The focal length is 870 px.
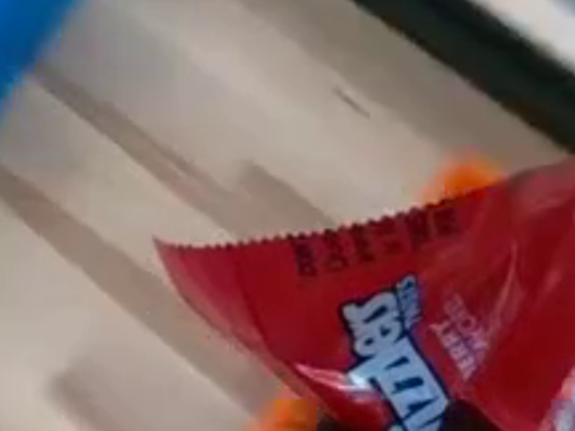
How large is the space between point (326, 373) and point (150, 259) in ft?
0.77

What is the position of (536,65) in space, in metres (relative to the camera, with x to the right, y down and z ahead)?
(0.087, -0.052, 0.300)

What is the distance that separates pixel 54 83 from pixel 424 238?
0.27 metres

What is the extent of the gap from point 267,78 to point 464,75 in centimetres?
7.2

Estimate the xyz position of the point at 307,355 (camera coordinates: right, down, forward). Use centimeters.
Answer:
(0.2, 1.5, 9.2)

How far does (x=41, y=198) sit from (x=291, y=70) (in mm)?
105

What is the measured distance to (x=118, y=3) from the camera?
1.125 ft

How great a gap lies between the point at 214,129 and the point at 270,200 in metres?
0.04

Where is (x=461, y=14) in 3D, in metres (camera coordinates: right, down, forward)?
(0.062, -0.070, 0.308)

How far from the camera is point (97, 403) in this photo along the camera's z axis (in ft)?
1.02

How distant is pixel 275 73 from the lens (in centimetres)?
32.7

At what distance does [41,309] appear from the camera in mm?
322

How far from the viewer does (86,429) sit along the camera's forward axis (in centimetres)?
31.0

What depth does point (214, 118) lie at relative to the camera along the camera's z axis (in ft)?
1.07

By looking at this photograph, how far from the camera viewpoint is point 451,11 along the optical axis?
0.31 meters

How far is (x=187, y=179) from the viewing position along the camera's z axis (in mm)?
324

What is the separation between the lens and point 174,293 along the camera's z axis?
0.32 metres

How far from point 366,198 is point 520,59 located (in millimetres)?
72
